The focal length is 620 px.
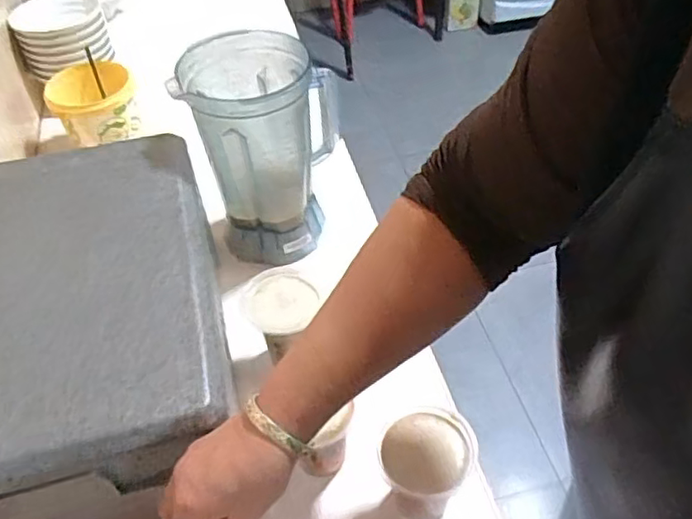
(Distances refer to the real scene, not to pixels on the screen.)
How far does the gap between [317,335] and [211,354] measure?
141 mm

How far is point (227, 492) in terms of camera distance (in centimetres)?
42.8

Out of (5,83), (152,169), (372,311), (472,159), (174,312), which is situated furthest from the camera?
(5,83)

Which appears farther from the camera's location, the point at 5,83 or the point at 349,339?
the point at 5,83

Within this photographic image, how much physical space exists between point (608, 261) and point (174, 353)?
373 mm

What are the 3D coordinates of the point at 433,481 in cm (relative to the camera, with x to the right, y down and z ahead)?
(7.5, 19.0, 53.7)

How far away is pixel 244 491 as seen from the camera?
0.43 meters

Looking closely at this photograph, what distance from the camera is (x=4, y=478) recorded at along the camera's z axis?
1.560ft

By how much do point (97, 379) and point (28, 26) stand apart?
860mm

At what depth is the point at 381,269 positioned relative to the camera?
439mm

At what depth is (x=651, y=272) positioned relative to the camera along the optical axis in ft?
0.91

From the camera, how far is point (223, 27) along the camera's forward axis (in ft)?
5.73

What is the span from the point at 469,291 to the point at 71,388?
336mm

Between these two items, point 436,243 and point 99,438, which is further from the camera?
point 99,438

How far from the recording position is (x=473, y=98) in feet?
8.91

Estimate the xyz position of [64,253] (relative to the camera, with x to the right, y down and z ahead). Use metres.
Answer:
(-0.284, -0.006, 0.637)

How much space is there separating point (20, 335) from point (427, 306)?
377 millimetres

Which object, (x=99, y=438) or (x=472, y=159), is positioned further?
(x=99, y=438)

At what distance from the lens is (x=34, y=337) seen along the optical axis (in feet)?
1.86

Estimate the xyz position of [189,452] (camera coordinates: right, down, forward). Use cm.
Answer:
(-11.4, 14.1, 46.1)

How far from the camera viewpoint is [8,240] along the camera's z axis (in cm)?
65.1

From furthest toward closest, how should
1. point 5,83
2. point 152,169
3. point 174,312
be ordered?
point 5,83 → point 152,169 → point 174,312

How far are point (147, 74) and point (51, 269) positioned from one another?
111.0 centimetres
